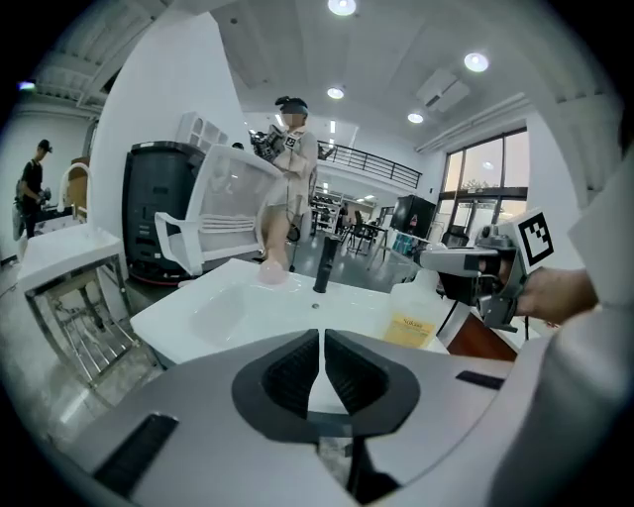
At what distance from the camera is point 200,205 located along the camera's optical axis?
0.508m

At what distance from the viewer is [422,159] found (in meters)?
4.794

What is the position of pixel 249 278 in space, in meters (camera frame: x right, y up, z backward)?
(-0.224, -0.076, -0.449)

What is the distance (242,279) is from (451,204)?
6041 millimetres

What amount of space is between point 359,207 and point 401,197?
4030mm

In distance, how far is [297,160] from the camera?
33.14 inches

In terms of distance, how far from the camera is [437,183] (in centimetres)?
427.2

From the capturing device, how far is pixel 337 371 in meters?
0.086

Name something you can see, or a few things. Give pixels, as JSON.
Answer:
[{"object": "bottle", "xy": [411, 323]}]

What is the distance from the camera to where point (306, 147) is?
0.837 meters

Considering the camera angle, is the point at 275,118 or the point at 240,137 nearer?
the point at 240,137

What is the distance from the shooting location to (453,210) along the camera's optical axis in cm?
378.5

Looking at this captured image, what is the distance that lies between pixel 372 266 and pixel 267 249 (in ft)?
7.369

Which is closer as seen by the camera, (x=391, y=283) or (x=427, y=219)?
(x=427, y=219)

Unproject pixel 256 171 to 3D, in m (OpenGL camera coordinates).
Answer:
(-0.302, 0.398, -0.628)

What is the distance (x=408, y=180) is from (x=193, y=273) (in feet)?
22.366

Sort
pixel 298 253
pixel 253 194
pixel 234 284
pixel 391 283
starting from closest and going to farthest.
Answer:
pixel 234 284, pixel 253 194, pixel 391 283, pixel 298 253

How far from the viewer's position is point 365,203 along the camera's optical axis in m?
5.656
